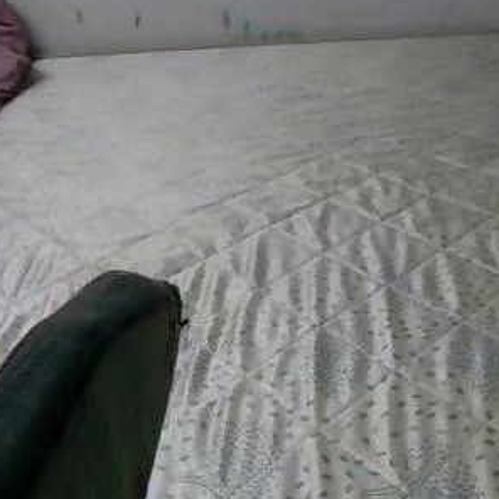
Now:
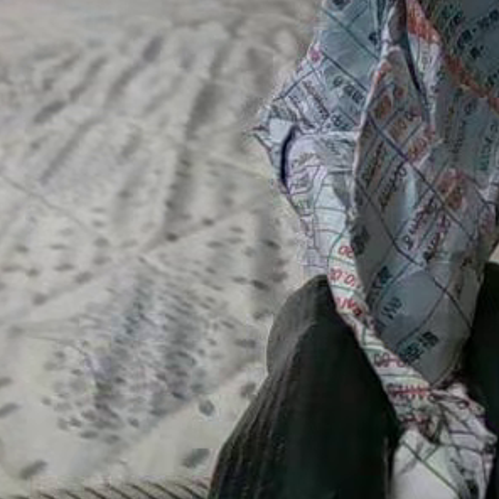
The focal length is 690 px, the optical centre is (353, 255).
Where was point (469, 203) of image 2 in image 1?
out of view
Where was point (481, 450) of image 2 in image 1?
out of view
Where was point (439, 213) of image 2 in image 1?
out of view
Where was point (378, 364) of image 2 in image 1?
out of view
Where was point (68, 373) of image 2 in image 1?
out of view
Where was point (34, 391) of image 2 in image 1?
out of view
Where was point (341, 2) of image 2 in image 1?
moved
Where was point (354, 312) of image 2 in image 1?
out of view
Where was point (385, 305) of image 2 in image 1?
out of view
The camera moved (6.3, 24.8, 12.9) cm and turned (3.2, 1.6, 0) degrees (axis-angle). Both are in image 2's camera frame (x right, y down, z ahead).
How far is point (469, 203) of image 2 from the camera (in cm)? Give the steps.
Same point in image 1: out of view, so can't triangulate
Estimated depth ≈ 7.6 cm
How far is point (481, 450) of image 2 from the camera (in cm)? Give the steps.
Same point in image 1: out of view, so can't triangulate
Estimated depth ≈ 6.0 cm
